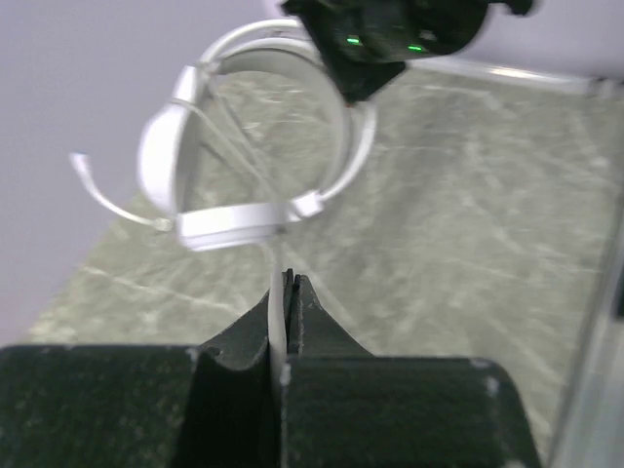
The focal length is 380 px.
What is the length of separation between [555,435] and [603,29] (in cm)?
54.8

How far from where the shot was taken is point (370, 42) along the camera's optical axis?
0.765 feet

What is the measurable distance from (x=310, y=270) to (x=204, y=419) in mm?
497

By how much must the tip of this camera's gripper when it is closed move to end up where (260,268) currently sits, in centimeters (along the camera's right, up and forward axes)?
(-6.7, -2.9, 40.8)

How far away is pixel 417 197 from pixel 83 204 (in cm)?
53.6

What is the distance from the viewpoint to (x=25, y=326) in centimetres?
61.4

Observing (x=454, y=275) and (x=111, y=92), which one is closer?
(x=454, y=275)

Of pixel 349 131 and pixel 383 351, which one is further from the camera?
pixel 383 351

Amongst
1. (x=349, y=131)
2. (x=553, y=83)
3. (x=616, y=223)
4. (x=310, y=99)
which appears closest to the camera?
(x=349, y=131)

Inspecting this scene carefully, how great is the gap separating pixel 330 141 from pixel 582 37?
0.403m

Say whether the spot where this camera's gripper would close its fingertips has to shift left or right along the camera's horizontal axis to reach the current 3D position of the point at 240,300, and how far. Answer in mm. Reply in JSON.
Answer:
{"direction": "left", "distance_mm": 94}

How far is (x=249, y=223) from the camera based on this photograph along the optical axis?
302 millimetres

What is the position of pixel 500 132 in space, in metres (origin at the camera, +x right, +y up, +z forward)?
(0.280, 0.154, 0.558)

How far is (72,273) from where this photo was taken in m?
0.647

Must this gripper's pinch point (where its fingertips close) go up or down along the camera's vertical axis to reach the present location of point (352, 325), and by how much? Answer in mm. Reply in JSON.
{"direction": "down", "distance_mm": 95}

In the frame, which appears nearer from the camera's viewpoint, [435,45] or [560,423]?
[435,45]

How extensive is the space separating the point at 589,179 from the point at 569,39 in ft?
0.783

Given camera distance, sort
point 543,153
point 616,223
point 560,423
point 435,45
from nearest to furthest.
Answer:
point 435,45, point 560,423, point 616,223, point 543,153

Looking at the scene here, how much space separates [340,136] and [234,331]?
28.7 cm

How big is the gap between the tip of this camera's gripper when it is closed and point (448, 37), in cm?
15.3

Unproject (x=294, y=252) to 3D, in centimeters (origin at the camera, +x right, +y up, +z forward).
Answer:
(-2.3, -2.3, 55.6)

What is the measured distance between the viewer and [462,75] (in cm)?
62.5

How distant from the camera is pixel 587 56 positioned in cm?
57.7

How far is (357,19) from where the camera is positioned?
0.228 m

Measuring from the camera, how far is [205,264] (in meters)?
0.586

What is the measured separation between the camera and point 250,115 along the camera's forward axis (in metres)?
0.710

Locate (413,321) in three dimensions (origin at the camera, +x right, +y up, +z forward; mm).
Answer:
(127, -104, 470)
